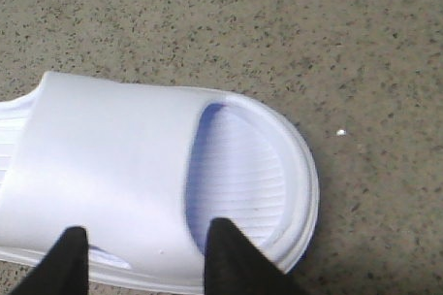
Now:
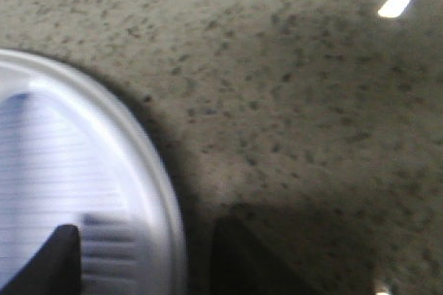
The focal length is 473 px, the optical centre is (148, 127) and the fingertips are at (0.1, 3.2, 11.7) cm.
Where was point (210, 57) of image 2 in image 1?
[341, 103]
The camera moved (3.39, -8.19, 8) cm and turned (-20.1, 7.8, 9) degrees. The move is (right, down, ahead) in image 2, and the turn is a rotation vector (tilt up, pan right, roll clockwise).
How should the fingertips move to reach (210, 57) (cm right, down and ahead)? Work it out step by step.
Match in image 1: (341, 103)
Lens distortion: small
Corrected for the turn = (341, 103) rotated by (20.1, -7.8, -9) degrees = (263, -96)
Parallax in y = -96 − 57 = -153 px
Pixels from centre = -96 − 127 = -223 px
Depth = (focal length × move down − pixels from centre × move ahead) ÷ parallax = (473 × (-8.19) − (-223) × 8) ÷ (-153) = (-3873.87 − (-1784)) ÷ (-153) = -2089.87 ÷ (-153) = 13.7 cm
Right of the camera = (x − centre x) × depth ÷ focal length = (210 − 148) × 13.7 ÷ 473 = 1.8 cm
Down from the camera = (y − centre y) × depth ÷ focal length = (57 − 127) × 13.7 ÷ 473 = -2.0 cm
From the fingertips = (right, down, depth) − fingertips = (1.8, -2.0, 13.7) − (0.1, 3.2, 11.7) = (1.7, -5.2, 2.0) cm
Between the fingers? no
